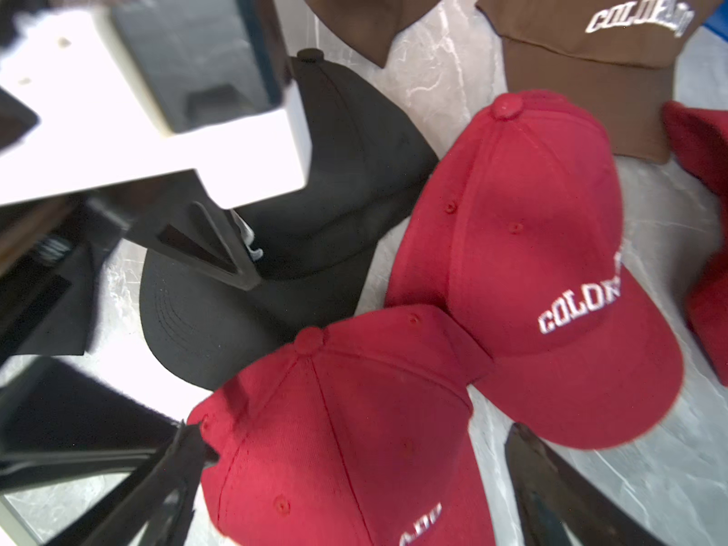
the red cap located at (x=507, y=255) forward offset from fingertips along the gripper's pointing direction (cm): 10.6
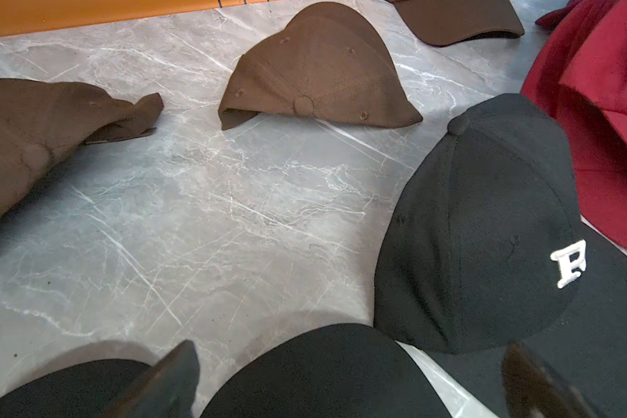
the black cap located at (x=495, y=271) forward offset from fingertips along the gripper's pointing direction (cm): 8.5
